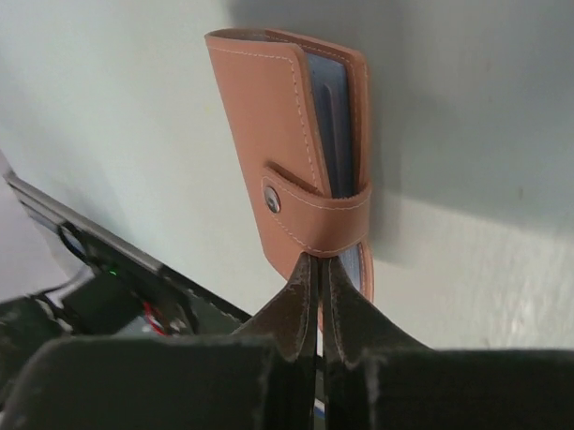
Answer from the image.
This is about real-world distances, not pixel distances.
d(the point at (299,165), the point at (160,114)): 145 millimeters
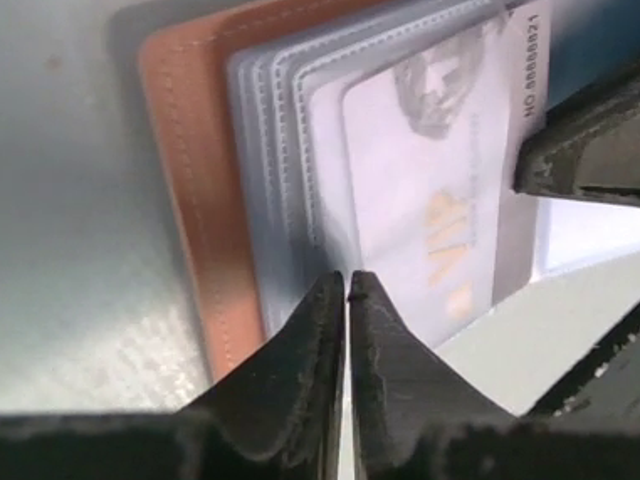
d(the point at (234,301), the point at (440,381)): 73 millimeters
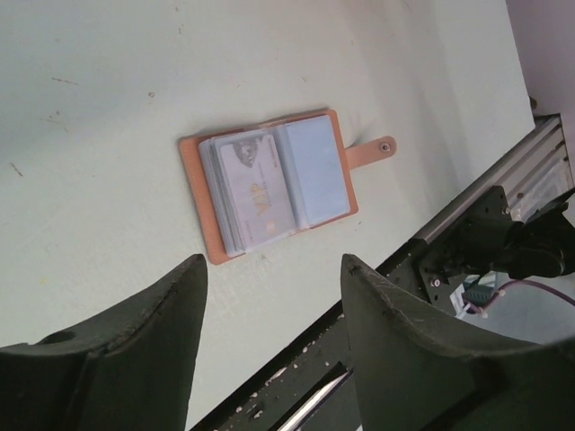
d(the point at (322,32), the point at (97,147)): 237 millimeters
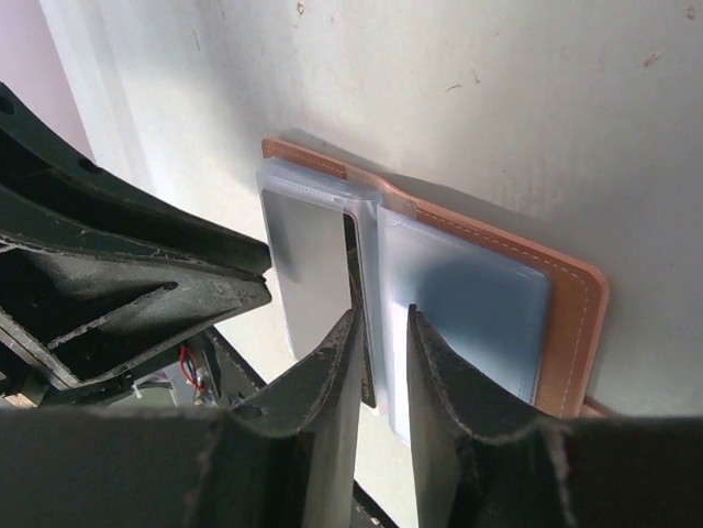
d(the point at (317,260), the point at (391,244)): 44 millimeters
